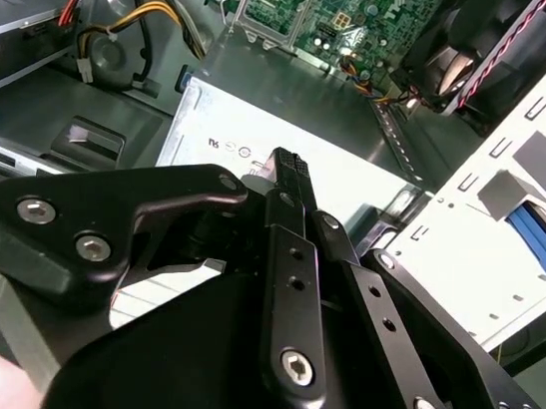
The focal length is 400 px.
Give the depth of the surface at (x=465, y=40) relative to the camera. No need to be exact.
209 mm

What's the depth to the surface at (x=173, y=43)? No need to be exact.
324 mm

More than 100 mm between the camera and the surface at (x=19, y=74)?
yes

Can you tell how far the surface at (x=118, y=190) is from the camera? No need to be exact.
88 mm

